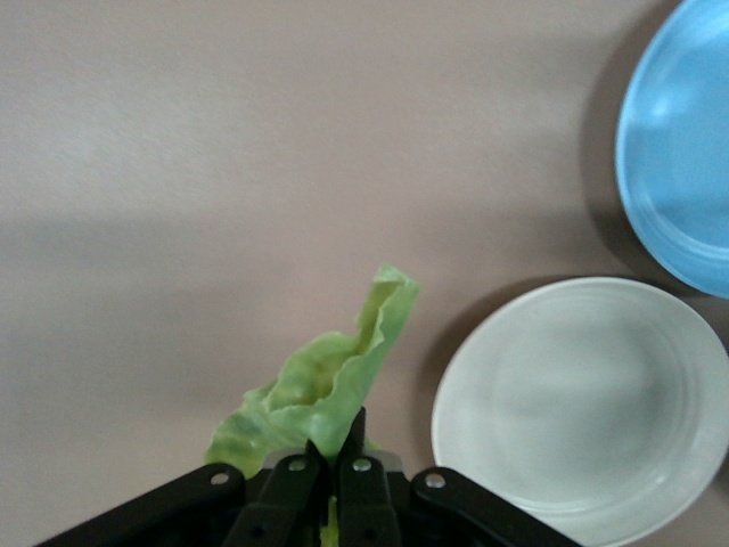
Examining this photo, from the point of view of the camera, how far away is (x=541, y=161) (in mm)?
274

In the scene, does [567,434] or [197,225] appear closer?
[197,225]

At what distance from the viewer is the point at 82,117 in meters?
0.266

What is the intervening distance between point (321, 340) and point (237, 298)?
164mm

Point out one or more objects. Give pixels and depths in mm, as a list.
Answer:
- beige plate (581, 410): 303 mm
- lettuce (330, 392): 139 mm

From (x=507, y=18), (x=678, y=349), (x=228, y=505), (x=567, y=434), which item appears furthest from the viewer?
(x=567, y=434)

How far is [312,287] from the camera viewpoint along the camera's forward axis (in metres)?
0.291

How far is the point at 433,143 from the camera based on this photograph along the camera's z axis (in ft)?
0.890

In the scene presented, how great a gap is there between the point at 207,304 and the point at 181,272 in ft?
0.087

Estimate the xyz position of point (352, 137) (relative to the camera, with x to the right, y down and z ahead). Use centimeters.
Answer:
(-1.0, -8.6, 27.0)

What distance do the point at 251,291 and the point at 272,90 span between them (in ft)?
0.412

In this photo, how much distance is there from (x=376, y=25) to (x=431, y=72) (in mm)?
42

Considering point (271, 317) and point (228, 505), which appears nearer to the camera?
point (228, 505)

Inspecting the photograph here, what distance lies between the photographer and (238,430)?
0.158m

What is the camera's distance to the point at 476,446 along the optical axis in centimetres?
30.4

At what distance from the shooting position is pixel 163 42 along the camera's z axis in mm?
258

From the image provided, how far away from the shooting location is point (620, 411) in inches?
11.90

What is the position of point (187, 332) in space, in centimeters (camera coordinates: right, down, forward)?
(-12.2, 3.6, 29.6)
